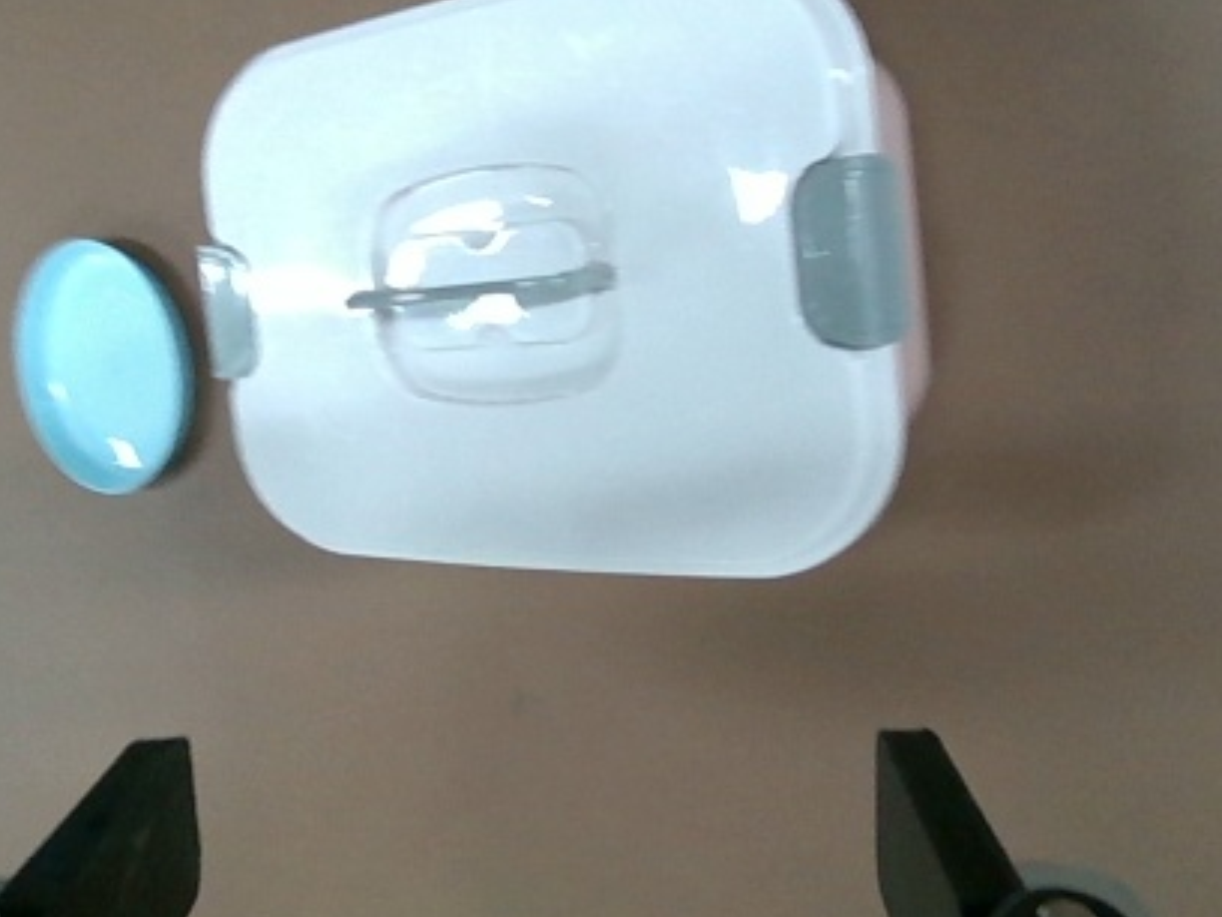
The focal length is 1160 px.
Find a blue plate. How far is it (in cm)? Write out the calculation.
Location: (103, 358)
Edges: (101, 244), (101, 492)
Span in pixels = 492 − 244 = 248 px
Real span ≈ 18.2 cm
Distance = focal length × real span / span in pixels = 1160 × 18.2 / 248 = 85.1 cm
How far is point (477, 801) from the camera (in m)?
0.720
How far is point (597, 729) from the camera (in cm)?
66.8
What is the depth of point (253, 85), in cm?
53.1
